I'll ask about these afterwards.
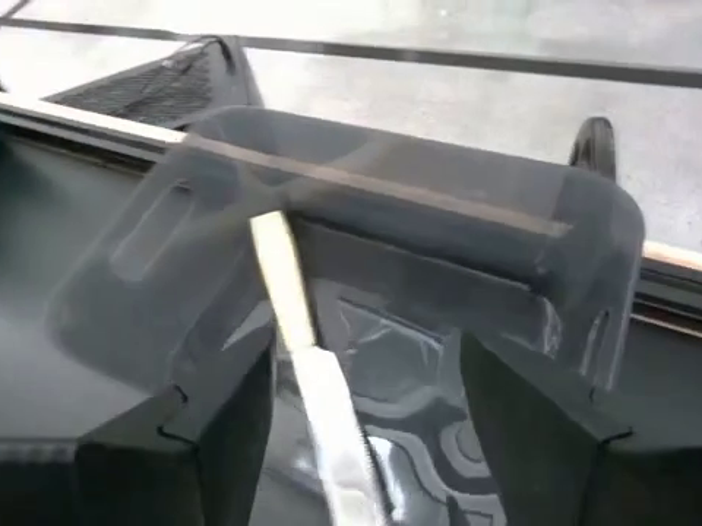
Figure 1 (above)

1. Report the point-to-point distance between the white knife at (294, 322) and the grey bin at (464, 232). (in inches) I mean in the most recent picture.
3.8 inches
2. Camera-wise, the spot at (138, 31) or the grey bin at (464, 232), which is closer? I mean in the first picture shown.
The grey bin at (464, 232)
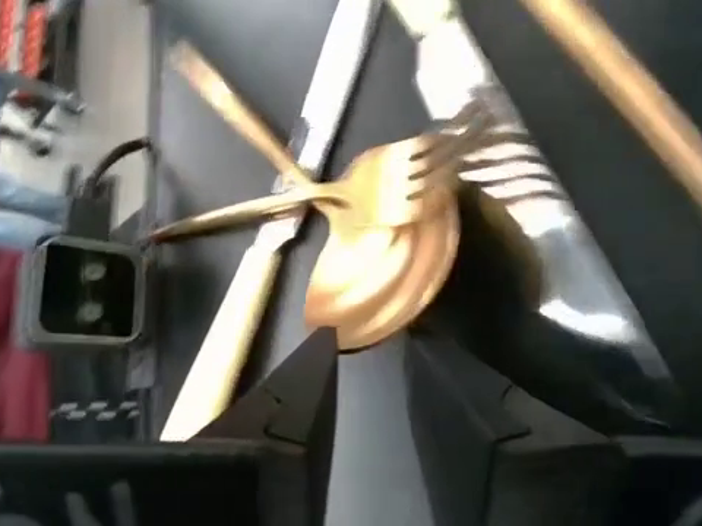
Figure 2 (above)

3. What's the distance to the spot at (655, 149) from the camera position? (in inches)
3.5 inches
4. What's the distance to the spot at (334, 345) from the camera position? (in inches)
3.6 inches
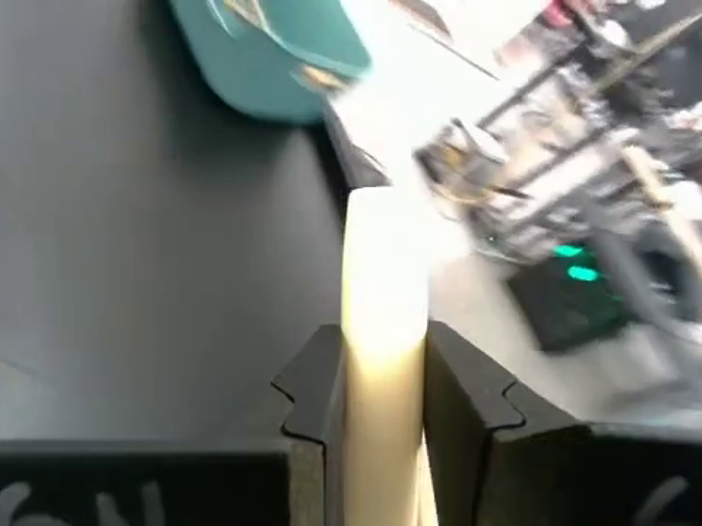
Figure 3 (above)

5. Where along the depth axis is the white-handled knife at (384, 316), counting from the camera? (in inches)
4.3 inches
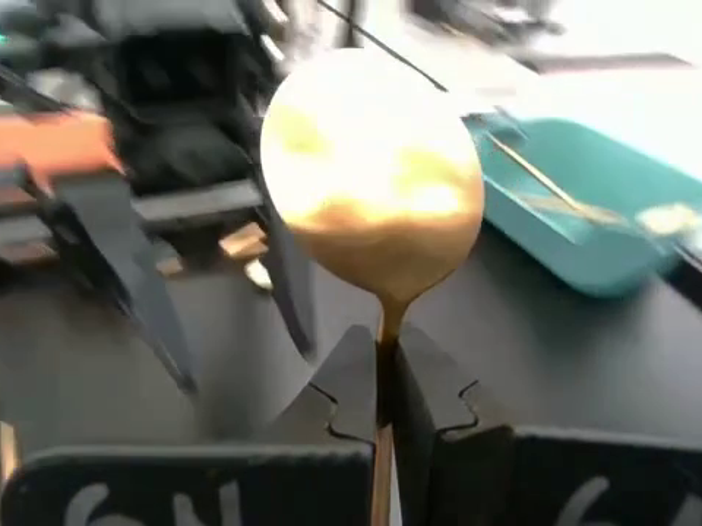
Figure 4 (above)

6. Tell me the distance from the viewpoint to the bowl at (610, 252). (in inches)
15.2 inches
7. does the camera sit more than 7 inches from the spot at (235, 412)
Yes
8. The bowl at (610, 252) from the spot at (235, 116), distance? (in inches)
12.6 inches
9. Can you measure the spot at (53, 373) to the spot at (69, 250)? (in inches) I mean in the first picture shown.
3.6 inches
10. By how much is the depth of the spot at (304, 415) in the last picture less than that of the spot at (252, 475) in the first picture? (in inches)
0.8 inches
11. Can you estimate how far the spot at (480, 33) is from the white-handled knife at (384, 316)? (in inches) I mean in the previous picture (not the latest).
159.1 inches
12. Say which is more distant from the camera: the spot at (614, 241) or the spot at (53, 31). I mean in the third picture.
The spot at (614, 241)
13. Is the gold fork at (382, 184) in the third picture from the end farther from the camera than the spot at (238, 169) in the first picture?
No
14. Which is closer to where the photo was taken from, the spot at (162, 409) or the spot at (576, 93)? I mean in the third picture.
The spot at (162, 409)
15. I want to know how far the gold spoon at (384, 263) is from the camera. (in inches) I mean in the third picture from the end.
3.9 inches
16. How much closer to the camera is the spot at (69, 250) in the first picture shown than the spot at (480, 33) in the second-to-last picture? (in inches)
130.3 inches
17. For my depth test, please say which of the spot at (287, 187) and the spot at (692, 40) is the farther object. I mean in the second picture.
The spot at (287, 187)
